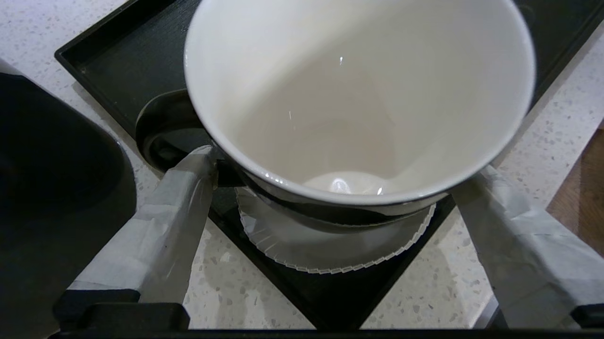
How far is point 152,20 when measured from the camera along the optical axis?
9.07 inches

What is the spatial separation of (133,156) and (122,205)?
44 mm

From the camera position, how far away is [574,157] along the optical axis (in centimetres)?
17.9

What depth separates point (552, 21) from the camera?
0.208m

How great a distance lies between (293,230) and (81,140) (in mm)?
116

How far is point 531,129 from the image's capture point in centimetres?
18.8

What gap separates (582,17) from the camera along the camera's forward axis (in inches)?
8.09

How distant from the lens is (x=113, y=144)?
188mm

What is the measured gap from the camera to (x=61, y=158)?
131 mm

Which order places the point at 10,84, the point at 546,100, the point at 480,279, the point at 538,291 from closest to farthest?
the point at 538,291, the point at 10,84, the point at 480,279, the point at 546,100

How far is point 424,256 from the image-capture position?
16.0cm

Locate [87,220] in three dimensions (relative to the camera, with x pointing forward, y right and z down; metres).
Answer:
(0.138, -0.099, 0.021)

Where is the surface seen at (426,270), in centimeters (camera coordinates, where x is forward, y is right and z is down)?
(15.8, 6.4, 5.0)

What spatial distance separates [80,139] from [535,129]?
0.257 m

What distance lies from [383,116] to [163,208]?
0.095 metres

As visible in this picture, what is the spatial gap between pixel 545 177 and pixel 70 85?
320 millimetres

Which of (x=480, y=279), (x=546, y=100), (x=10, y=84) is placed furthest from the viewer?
(x=546, y=100)

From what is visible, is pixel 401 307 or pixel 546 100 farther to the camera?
pixel 546 100

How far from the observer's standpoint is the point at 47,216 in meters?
0.118

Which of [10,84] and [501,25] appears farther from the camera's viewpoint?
[10,84]

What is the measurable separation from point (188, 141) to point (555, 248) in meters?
0.185

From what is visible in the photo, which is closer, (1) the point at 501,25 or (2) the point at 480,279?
(1) the point at 501,25

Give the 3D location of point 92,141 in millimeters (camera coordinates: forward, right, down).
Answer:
(164, -114, -18)
